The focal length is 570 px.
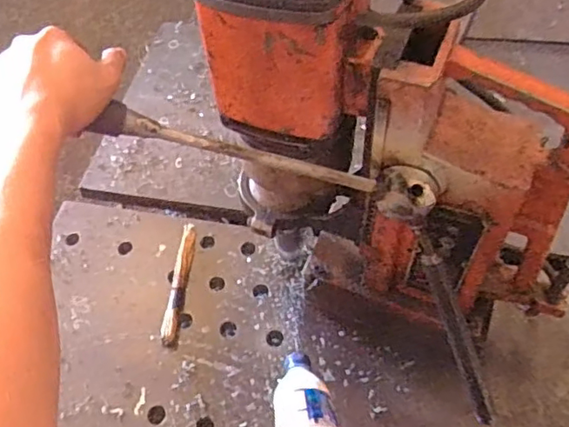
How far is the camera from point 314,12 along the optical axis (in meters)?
0.44

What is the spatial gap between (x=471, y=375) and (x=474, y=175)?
22.7 cm

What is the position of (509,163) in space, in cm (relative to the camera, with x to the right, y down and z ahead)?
(20.4, -4.7, 54.7)

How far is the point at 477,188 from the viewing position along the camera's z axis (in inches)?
21.94

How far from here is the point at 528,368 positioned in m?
0.80

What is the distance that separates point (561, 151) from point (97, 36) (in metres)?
2.04

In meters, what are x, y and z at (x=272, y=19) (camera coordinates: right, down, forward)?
(-0.010, -0.156, 0.451)

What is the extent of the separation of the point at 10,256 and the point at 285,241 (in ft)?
1.84

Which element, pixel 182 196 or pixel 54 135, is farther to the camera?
pixel 182 196

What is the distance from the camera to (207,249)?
91.8 cm

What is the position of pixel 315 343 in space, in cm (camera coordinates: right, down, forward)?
(4.2, 18.4, 83.4)

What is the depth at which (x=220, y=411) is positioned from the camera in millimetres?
786

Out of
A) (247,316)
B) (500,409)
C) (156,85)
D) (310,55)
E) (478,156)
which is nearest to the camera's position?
(310,55)

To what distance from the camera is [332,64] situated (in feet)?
1.59

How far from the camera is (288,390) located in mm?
667

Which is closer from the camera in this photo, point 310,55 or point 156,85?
point 310,55

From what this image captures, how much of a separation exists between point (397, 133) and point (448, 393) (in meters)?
0.41

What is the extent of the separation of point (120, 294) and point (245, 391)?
0.25 metres

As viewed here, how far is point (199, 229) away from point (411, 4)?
543 millimetres

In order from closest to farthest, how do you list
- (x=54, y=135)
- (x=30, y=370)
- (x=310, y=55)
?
(x=30, y=370)
(x=54, y=135)
(x=310, y=55)

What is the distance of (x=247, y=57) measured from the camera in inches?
19.54

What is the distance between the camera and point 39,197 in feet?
1.10

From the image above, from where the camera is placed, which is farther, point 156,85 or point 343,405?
point 156,85
